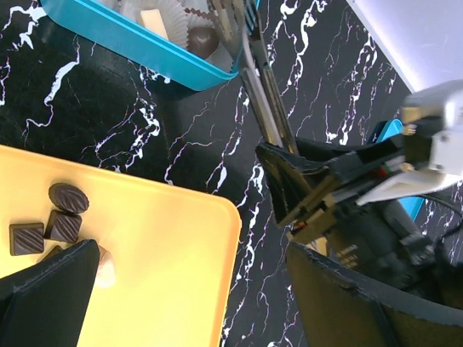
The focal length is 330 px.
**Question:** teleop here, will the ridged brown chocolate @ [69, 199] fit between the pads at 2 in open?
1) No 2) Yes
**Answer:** 2)

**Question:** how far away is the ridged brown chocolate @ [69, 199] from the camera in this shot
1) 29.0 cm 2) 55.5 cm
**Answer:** 1)

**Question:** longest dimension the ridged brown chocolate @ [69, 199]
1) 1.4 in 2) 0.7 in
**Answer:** 1)

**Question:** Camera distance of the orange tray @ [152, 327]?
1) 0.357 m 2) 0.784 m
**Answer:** 1)

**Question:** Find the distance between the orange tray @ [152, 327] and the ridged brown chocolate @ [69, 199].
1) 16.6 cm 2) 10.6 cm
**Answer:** 1)

